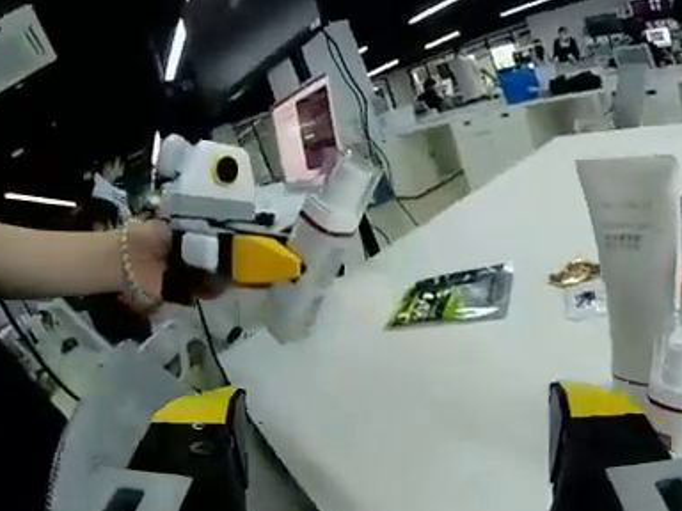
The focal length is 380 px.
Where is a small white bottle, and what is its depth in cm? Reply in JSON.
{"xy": [324, 233], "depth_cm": 19.9}
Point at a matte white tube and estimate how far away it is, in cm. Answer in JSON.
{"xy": [627, 190], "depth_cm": 17.5}
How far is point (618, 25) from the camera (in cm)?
397.0
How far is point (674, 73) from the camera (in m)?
1.924
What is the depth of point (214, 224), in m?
0.278
